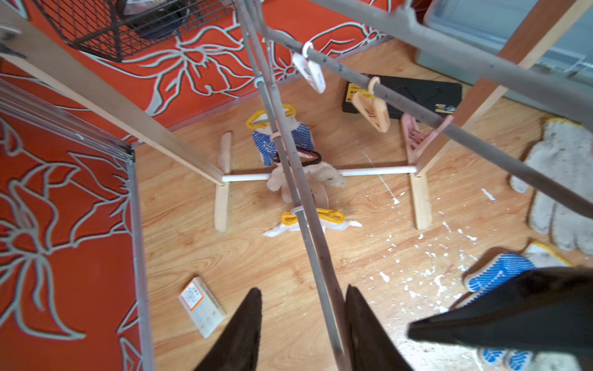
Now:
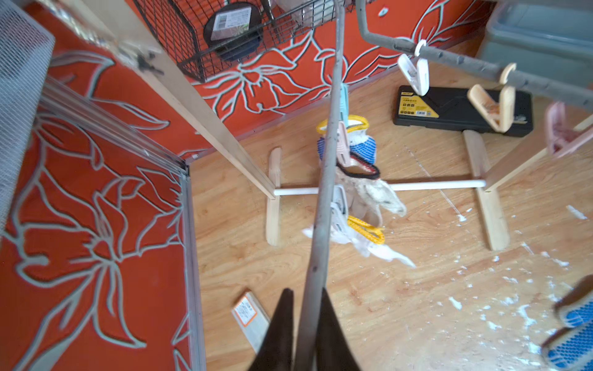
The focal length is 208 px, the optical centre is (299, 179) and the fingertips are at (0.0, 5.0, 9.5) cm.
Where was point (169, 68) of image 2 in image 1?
[43, 49]
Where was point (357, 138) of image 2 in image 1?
[288, 124]
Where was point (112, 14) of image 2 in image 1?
out of view
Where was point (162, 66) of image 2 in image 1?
[23, 45]
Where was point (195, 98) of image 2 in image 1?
[96, 83]
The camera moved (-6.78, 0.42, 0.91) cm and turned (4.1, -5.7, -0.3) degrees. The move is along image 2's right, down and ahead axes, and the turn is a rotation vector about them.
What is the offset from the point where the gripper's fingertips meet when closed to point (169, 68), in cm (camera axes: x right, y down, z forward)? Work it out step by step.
Same point in image 1: (43, 49)
Lens distortion: small
With the camera's turn undone = (43, 49) rotated by (-4.1, 5.7, 0.3) degrees = (98, 80)
Shift in x = 98 - 169 = -71 px
Pixels from centre = 98 - 299 = -201 px
Depth = (focal length · move right - pixels from centre · move ahead) / shift = (208 · (-6.78) - (-201) · 0.91) / (-71) = (-1410.24 - (-182.91)) / (-71) = -1227.33 / (-71) = 17.3 cm
Right of the camera ≈ -10.9 cm
Down from the camera ≈ -8.7 cm
From the fingertips = (right, down, depth) - fingertips = (-10.9, -8.7, 17.3) - (0.0, 5.0, 9.5) = (-10.9, -13.7, 7.8) cm
Between the fingers? no
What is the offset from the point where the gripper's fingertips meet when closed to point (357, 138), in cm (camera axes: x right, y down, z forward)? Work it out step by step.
Same point in image 1: (288, 124)
Lens distortion: small
With the camera's turn undone = (288, 124) rotated by (-4.1, 5.7, 0.3) degrees = (309, 140)
Shift in x = 309 - 357 = -48 px
Pixels from centre = 309 - 299 = 10 px
Depth = (focal length · move right - pixels from centre · move ahead) / shift = (208 · (-6.78) - 10 · 0.91) / (-48) = (-1410.24 - 9.1) / (-48) = -1419.34 / (-48) = 29.6 cm
Right of the camera ≈ 8.2 cm
Down from the camera ≈ -5.5 cm
From the fingertips = (right, down, depth) - fingertips = (8.2, -5.5, 29.6) - (0.0, 5.0, 9.5) = (8.2, -10.5, 20.1) cm
Between the fingers? no
